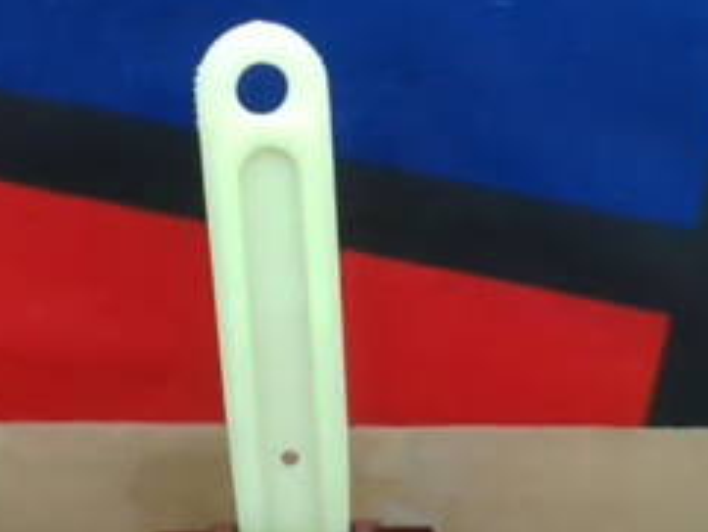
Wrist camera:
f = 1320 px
Let me know whether the point at (530,124) is farther from the camera than 100 millimeters.

yes

Tell me how far into the scene the point at (480,410) sits, measured from the camera. I need it in mm. Roughly is fine.

301 millimeters

does the point at (92,383) exceed 200 millimeters in distance from the camera

yes

What's the distance to the point at (638,133) from the camera position (mm)? Roughly is fine.

286 millimeters

Determine the additional camera distance of the point at (680,80) over the point at (309,465). I need it in mm. Roughly is fine.

118 millimeters

Checking: how far is the point at (468,357) from my camera right now (mm)? Roughly is fine.

298 millimeters

